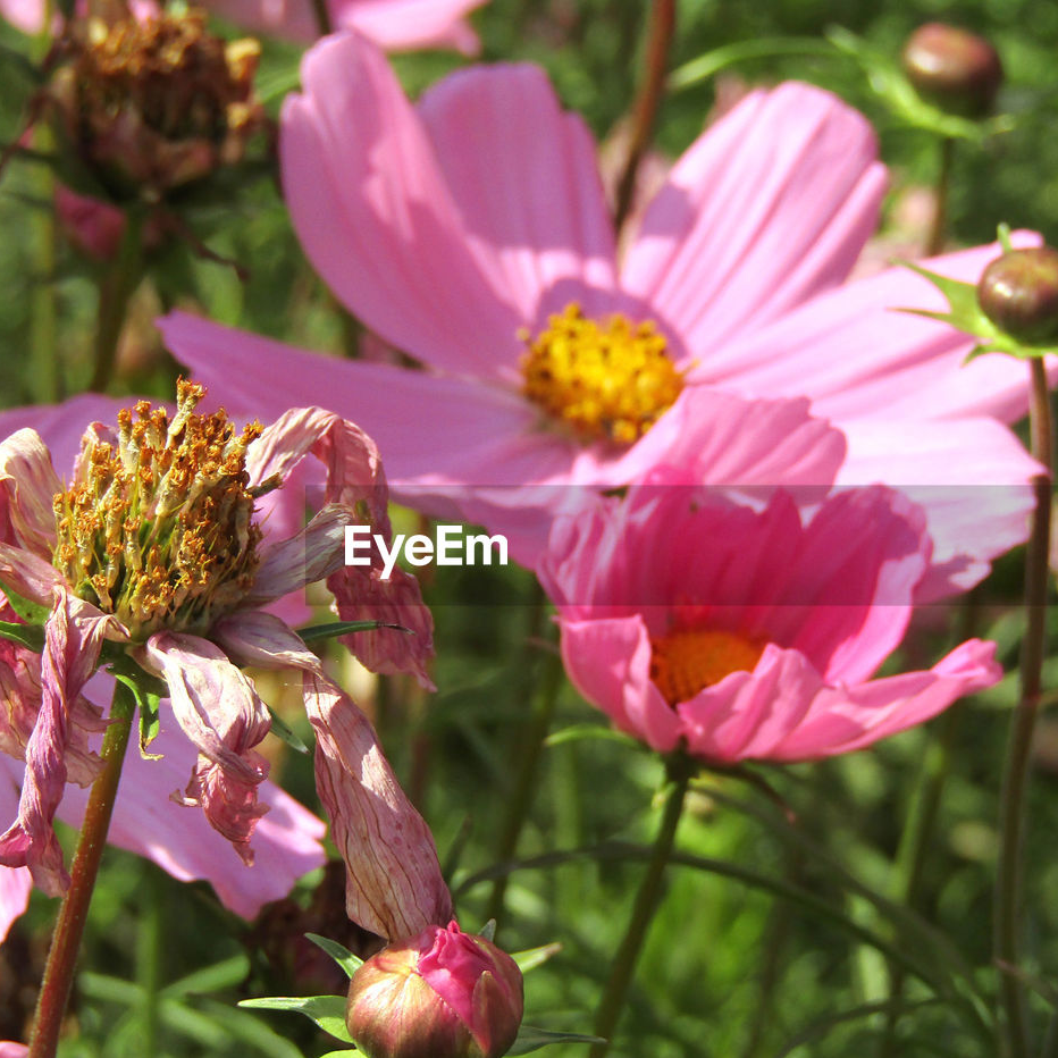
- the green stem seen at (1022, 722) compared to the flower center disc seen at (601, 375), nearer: The green stem
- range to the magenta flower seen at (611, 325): 26.7 cm
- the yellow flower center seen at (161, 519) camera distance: 17.8 cm
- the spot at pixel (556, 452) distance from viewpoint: 25.8 cm
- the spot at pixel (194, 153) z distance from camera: 24.1 cm
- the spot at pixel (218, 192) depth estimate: 24.6 cm
